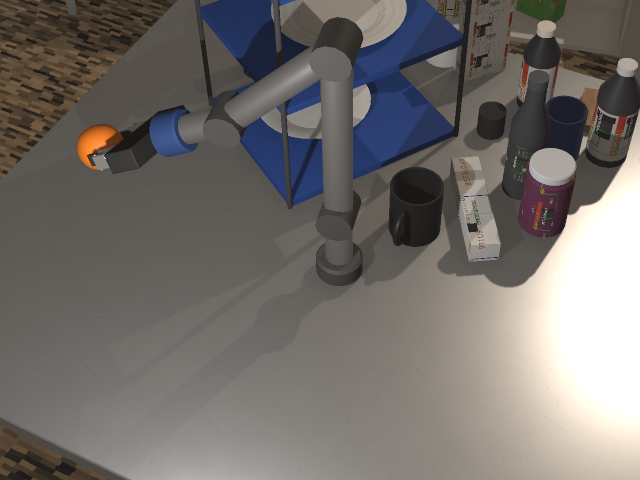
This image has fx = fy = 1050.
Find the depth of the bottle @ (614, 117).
The camera is separated from the bottle @ (614, 117) by 1.65 metres.
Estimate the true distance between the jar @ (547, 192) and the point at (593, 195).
As the crow flies, the jar @ (547, 192) to the point at (593, 195) is 0.17 metres.
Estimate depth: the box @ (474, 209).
The box @ (474, 209) lies at roughly 1.62 metres from the camera.
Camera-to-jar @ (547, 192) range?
Along the camera's viewing axis, the jar @ (547, 192) is 1.55 metres out.
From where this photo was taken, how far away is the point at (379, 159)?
The camera sees the point at (379, 159) at a depth of 1.74 metres.
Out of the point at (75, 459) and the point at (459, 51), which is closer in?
Between the point at (75, 459) and the point at (459, 51), the one that comes first in depth is the point at (75, 459).
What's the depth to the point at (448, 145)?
The distance from the camera to the point at (448, 145) comes out to 1.77 metres.
